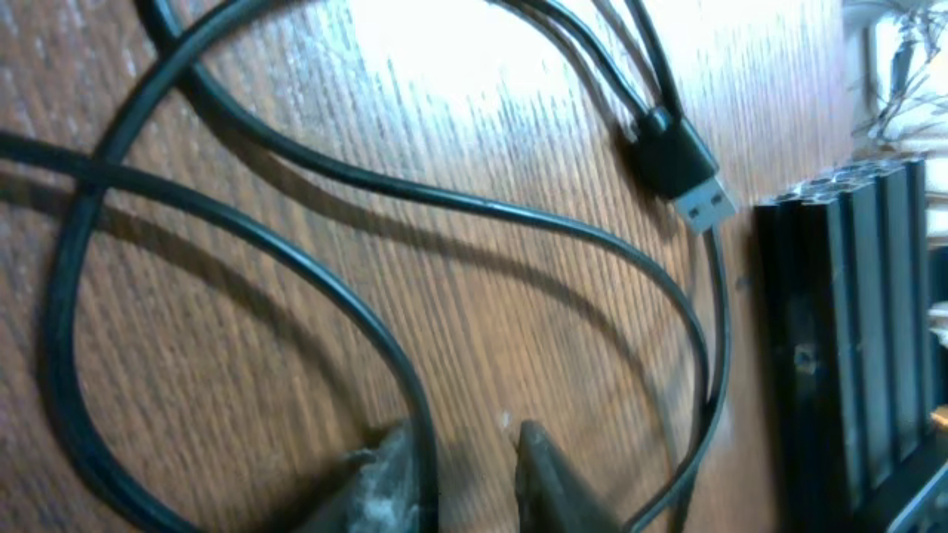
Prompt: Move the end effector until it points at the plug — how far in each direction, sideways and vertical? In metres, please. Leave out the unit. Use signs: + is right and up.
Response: [0.050, 0.044]

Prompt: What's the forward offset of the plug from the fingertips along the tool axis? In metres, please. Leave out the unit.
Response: 0.045

